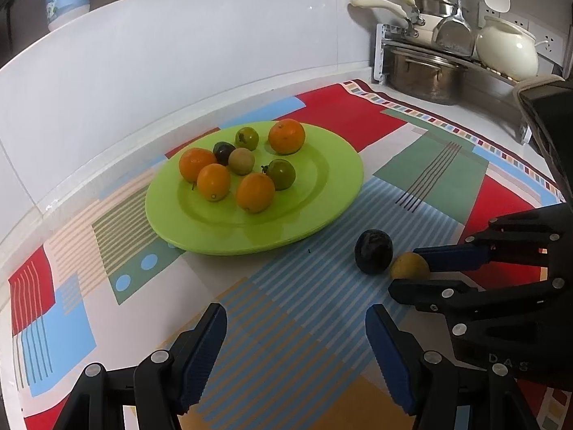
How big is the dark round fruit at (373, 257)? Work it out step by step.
Physical size: about 3.0 cm
Endpoints: (373, 229), (373, 274)
Size in pixels = 274 - 229 = 45 px
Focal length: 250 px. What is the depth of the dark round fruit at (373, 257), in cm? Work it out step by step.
Depth = focal length * physical size / size in pixels = 250 * 3.0 / 45 = 16.7 cm
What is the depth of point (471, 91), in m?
0.48
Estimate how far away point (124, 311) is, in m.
0.16
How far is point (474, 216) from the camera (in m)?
0.21
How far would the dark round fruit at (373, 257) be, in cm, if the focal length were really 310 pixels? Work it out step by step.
Depth = focal length * physical size / size in pixels = 310 * 3.0 / 45 = 20.7 cm
